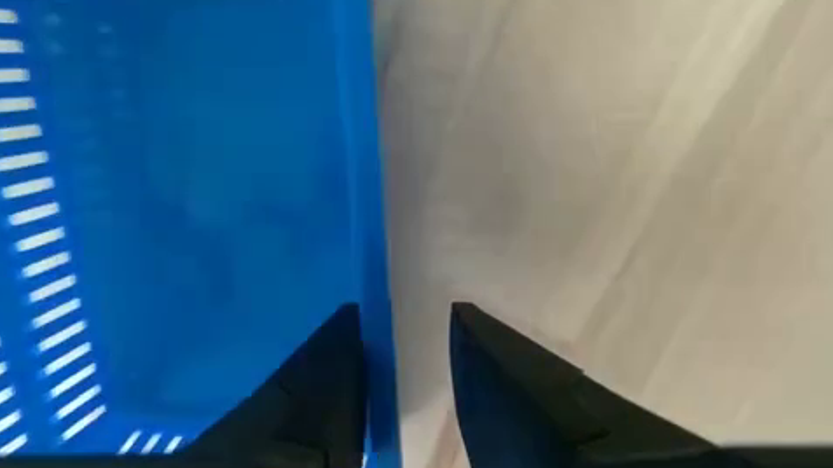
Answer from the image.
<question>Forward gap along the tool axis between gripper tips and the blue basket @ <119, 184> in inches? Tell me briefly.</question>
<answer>1.8 inches forward.</answer>
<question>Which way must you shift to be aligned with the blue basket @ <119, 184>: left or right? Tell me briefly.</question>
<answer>I'd say left.</answer>
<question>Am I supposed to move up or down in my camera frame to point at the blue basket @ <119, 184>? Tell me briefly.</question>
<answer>Camera frame says up.</answer>
